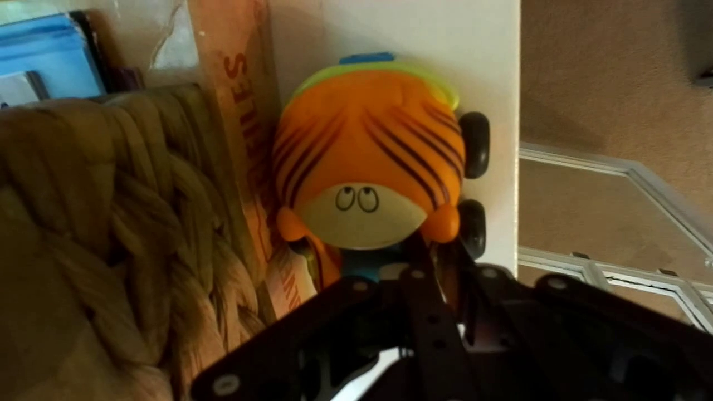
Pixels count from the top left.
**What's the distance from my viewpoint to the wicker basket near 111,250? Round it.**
roughly 10 centimeters

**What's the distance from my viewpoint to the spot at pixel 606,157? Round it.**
roughly 109 centimeters

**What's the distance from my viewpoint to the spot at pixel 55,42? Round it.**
roughly 15 centimeters

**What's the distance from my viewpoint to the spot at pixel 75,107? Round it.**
roughly 10 centimeters

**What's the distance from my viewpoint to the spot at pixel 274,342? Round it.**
roughly 10 centimeters

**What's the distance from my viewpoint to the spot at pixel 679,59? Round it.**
roughly 105 centimeters

